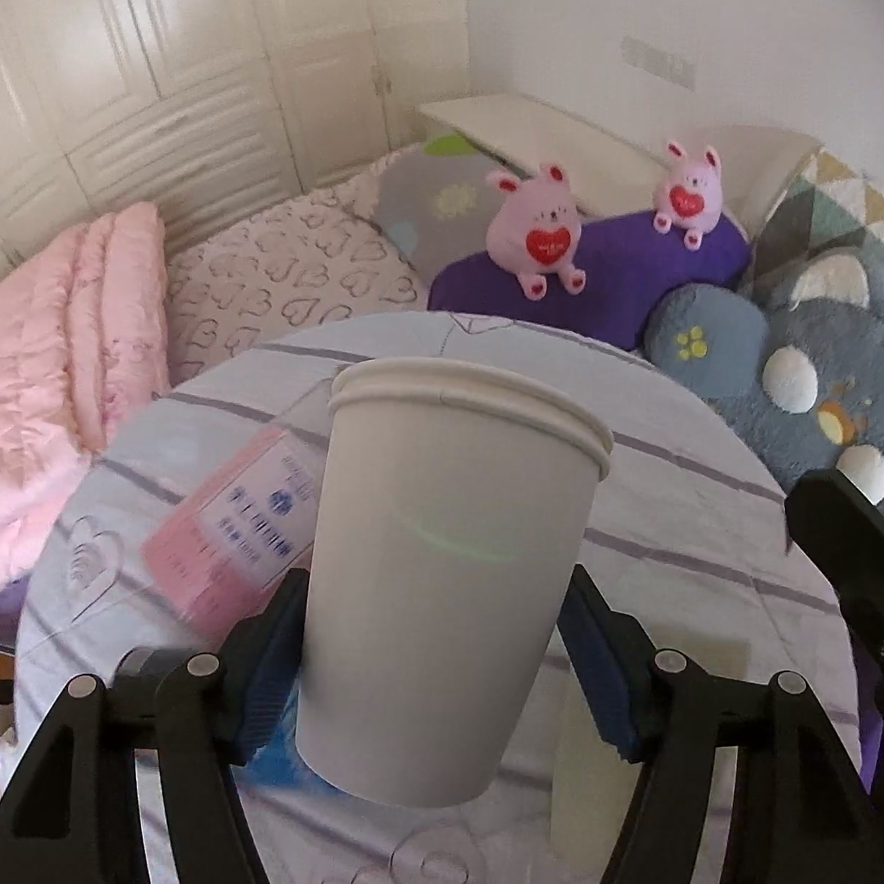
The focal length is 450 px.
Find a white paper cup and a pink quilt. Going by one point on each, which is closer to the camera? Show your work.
White paper cup: at (464, 475), depth ≈ 8.4 cm
Pink quilt: at (58, 400), depth ≈ 53.8 cm
Depths: 8.4 < 53.8
Answer: white paper cup
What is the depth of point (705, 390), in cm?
58.5
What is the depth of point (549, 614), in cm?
9.4
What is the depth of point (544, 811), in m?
0.155
